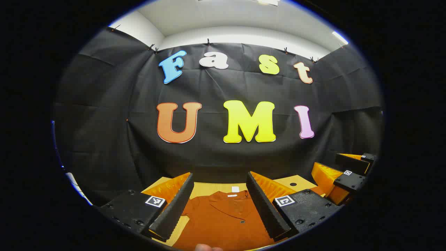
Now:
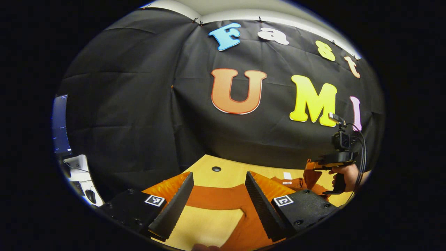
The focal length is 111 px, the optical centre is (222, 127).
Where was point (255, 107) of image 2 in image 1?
[192, 136]
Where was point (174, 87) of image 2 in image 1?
[128, 120]
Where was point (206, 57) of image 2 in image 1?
[154, 90]
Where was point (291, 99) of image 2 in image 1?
[224, 124]
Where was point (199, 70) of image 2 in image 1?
[147, 105]
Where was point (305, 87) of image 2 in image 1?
[236, 111]
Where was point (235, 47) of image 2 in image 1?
[177, 79]
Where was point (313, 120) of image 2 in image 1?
[248, 140]
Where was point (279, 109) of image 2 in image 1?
[214, 135]
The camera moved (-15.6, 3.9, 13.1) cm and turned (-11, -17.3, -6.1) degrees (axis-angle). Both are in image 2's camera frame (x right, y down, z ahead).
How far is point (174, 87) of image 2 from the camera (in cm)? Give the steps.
Match in image 1: (128, 120)
Lens distortion: too large to triangulate
Estimated depth ≈ 67.3 cm
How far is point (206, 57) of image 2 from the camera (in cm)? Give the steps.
Match in image 1: (154, 90)
Lens distortion: too large to triangulate
Estimated depth ≈ 61.4 cm
